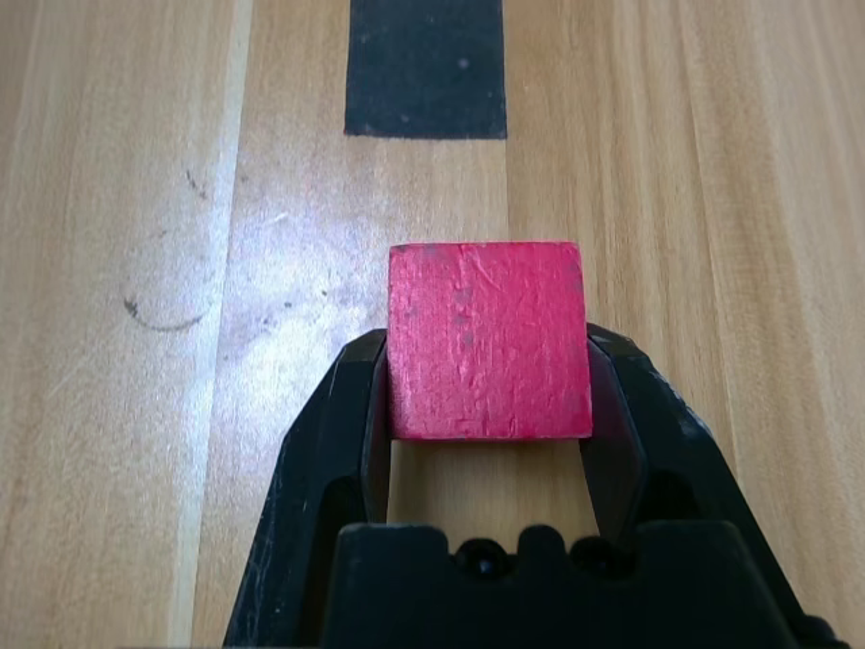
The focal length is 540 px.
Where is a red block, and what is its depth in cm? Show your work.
Position in the image: (488, 354)
Opposite edges: (388, 343), (585, 340)
Size in the image = sqrt((585 - 388)^2 + (343 - 340)^2) = 197 px
Actual size ≈ 3.9 cm
Depth = focal length * actual size / size in the image = 540 * 3.9 / 197 = 10.7 cm
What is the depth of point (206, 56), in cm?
16.3
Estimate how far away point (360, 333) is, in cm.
14.3
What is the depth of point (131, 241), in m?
0.148
